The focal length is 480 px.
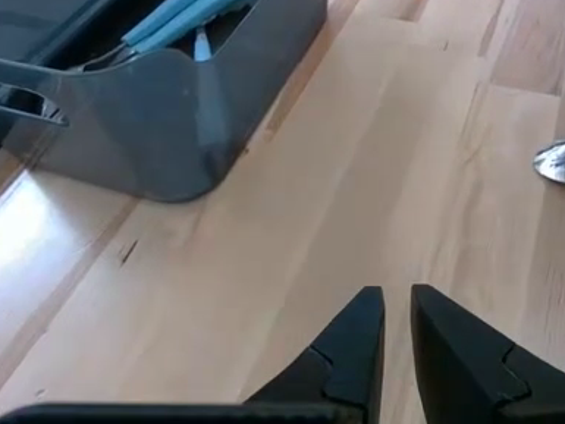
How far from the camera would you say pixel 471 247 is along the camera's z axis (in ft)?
0.62

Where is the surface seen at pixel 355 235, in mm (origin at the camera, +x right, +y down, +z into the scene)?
(32, 10, 205)

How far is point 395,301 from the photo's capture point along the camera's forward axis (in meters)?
0.18

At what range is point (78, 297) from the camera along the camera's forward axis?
0.21m

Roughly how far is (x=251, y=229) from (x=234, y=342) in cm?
5.2

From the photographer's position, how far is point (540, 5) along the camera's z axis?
28.0cm

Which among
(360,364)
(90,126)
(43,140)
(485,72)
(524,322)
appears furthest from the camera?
(485,72)

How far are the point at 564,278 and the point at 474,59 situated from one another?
5.60 inches

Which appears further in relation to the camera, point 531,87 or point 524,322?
point 531,87

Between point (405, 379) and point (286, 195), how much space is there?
10.0 cm

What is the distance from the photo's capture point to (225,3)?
31.0 cm

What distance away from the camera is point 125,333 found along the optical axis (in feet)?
0.65

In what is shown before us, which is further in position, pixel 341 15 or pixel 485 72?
pixel 341 15

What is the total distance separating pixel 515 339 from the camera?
0.17 meters

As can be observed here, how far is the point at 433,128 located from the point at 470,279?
0.09 metres

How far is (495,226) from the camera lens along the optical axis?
0.637ft

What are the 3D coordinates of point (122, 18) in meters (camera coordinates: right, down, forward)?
(-0.100, -0.123, 0.325)

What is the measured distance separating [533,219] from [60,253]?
21.0 cm

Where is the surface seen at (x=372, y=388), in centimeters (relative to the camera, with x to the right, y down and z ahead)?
(1.2, 2.3, 6.1)

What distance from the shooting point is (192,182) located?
22.5 cm

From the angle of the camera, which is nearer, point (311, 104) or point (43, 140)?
point (43, 140)

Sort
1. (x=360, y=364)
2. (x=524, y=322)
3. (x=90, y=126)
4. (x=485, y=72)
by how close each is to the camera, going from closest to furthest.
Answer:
(x=360, y=364), (x=524, y=322), (x=90, y=126), (x=485, y=72)

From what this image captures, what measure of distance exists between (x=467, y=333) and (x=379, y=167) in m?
0.16
